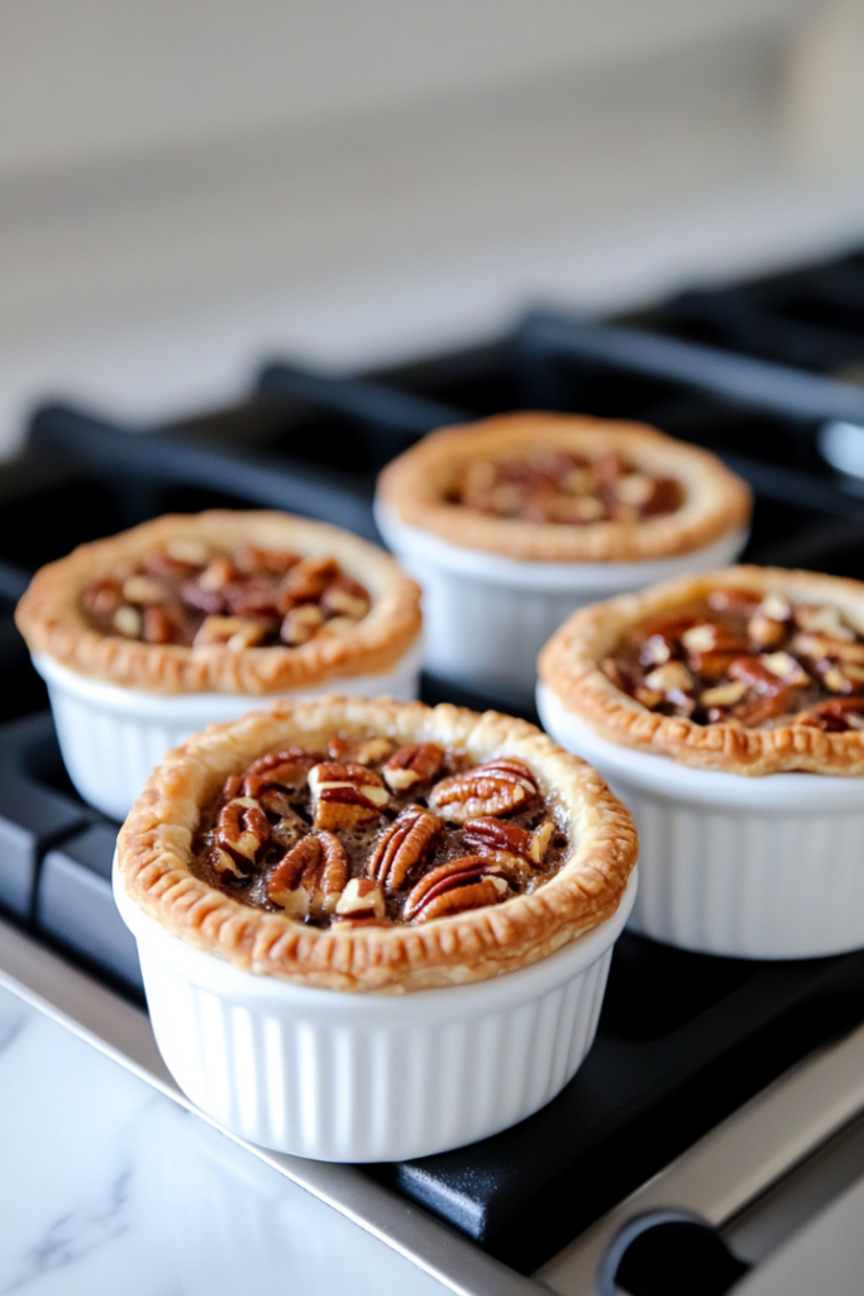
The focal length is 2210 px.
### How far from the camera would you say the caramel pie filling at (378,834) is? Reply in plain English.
The camera's distance to the caramel pie filling at (378,834) comes out to 16.6 in.

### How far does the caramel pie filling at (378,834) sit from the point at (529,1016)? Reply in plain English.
Going straight from the point at (529,1016) to the caramel pie filling at (378,834) covers 2.0 in.

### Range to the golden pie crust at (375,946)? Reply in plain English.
Along the camera's viewing axis, the golden pie crust at (375,946) is 14.7 in out.

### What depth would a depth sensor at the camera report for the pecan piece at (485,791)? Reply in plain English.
The camera is separated from the pecan piece at (485,791) by 16.7 in.

